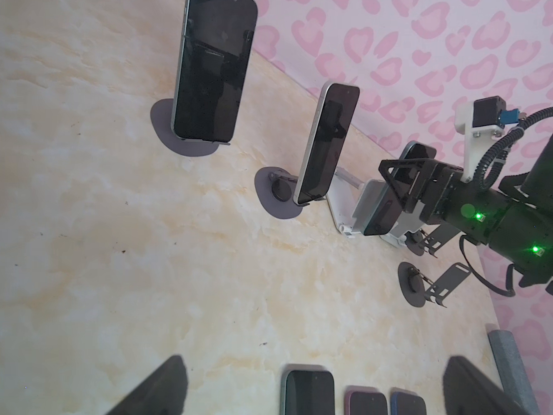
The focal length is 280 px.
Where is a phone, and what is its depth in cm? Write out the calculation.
Pixel: (220, 15)
Edges: (179, 53), (247, 62)
Size in pixels = sqrt((247 - 179)^2 + (62 - 53)^2) = 69 px
True size: about 6.9 cm
Distance = focal length * true size / size in pixels = 280 * 6.9 / 69 = 28.0 cm
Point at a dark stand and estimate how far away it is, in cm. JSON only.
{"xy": [159, 121], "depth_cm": 34.5}
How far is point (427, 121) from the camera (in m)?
0.69
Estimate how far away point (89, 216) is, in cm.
26.1
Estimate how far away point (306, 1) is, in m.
0.50
